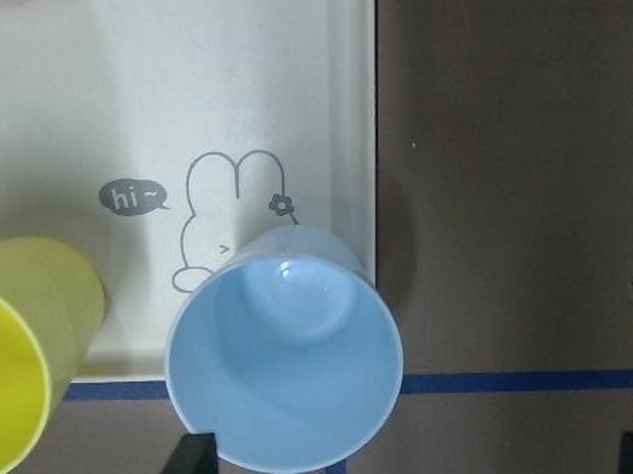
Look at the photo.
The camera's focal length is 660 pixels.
Which is nearer to us in this shot, the spot at 205,86 or the spot at 181,446?
The spot at 181,446.

Looking at this photo, what's the depth of the spot at 91,79 in centimetres?
25.4 centimetres.

Which one is farther, camera-wise: the spot at 339,282 or the spot at 228,449?
The spot at 339,282.

Can you estimate how far the spot at 262,231 is from the spot at 91,79 in centimetres?
8.6 centimetres.

How far off is the spot at 262,231 from whoever took this picture in centimetres?
26.9 centimetres.

